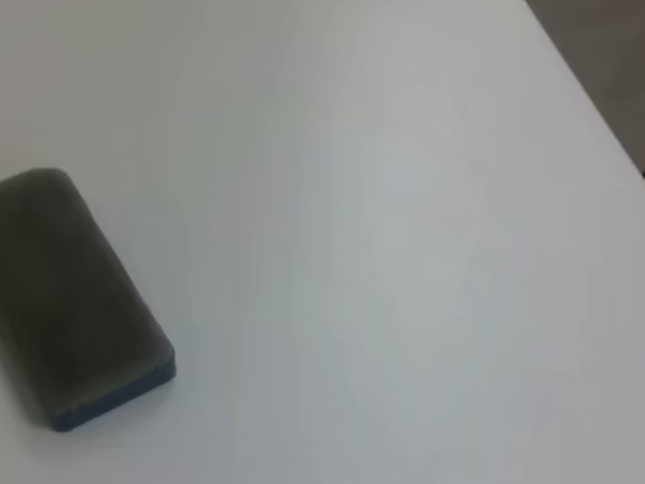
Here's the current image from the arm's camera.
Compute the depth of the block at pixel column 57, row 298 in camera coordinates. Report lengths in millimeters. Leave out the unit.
344
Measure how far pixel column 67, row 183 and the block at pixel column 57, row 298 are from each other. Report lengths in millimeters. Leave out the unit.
49
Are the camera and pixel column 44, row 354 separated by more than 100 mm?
Yes
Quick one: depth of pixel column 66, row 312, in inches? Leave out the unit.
13.4
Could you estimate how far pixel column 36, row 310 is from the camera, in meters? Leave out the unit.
0.341
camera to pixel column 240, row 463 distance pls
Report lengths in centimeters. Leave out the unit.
32.6
